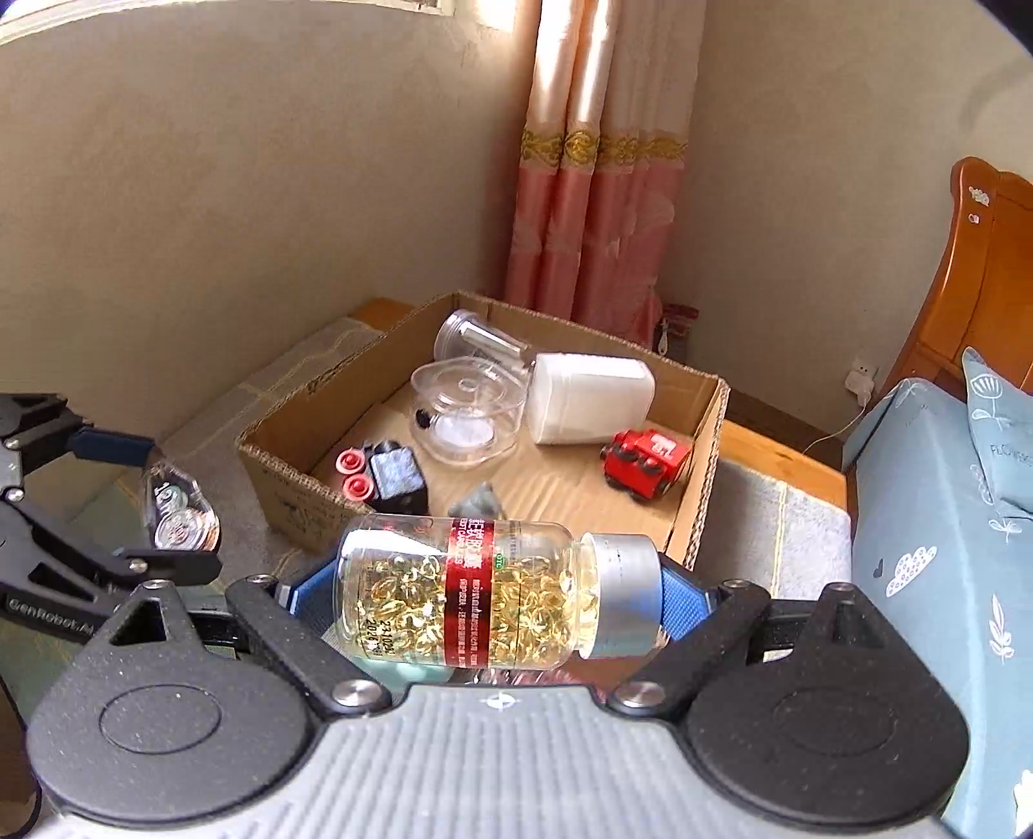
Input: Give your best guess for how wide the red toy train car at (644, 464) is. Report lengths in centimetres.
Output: About 5.7 cm.
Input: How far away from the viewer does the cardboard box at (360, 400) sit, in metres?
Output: About 0.349 m.
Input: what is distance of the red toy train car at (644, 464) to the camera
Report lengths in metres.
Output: About 0.316 m.
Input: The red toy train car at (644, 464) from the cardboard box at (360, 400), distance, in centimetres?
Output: About 21.0 cm.
